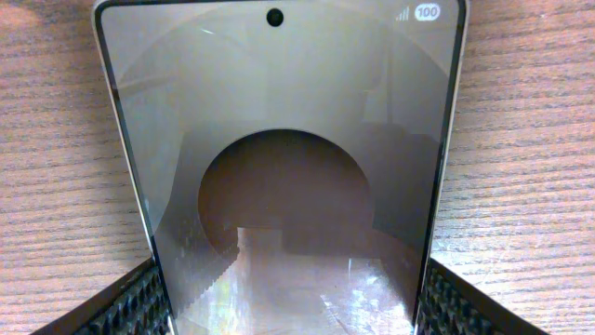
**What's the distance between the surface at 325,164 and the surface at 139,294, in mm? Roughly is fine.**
About 56 mm.

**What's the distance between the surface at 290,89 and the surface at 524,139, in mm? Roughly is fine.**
About 64 mm.

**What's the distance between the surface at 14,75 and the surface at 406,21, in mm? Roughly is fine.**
About 95 mm.

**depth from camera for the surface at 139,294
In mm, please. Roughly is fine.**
74 mm, roughly.

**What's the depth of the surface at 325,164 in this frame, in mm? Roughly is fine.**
Roughly 75 mm.

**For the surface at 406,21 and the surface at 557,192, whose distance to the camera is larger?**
The surface at 557,192 is more distant.

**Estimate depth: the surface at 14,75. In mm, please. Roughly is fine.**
Its depth is about 75 mm.

